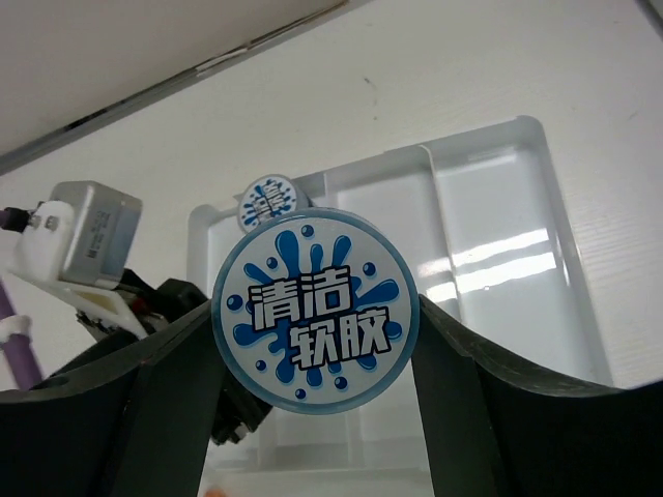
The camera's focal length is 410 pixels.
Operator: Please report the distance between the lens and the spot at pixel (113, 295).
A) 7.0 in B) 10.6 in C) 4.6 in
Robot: A
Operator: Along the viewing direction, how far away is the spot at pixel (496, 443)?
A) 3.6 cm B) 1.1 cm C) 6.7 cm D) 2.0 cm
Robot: C
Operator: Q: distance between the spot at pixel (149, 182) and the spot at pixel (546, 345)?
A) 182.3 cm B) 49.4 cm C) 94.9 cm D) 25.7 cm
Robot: B
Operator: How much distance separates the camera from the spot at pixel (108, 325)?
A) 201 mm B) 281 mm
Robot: A
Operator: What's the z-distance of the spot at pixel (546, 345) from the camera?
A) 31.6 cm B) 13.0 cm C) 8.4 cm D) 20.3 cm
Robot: A
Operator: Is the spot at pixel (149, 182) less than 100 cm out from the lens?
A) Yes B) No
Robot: A
